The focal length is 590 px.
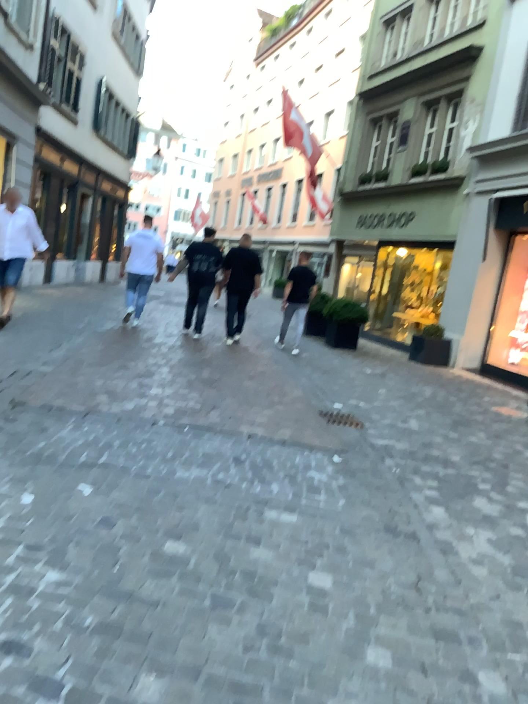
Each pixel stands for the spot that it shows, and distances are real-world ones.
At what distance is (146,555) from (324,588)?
76 centimetres

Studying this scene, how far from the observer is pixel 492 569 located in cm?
297

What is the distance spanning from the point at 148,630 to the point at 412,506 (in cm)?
219

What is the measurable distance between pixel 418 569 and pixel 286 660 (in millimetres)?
1098

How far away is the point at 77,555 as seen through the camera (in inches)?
93.0

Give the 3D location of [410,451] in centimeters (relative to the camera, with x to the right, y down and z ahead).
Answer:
(125, 91, 499)

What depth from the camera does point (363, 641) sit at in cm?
215

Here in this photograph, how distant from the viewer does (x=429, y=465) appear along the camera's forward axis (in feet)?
15.4

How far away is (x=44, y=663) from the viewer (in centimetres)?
173

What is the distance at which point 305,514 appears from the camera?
10.6 ft

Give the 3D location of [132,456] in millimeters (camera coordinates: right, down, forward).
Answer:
(-816, 699, 3654)

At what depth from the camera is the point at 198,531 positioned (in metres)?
2.77

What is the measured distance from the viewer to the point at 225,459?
390 centimetres

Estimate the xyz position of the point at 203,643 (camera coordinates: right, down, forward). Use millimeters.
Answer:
(-198, 997, 1955)

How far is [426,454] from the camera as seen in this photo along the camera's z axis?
4.98 m

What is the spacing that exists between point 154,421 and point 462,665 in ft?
9.68

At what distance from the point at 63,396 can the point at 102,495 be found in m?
2.04
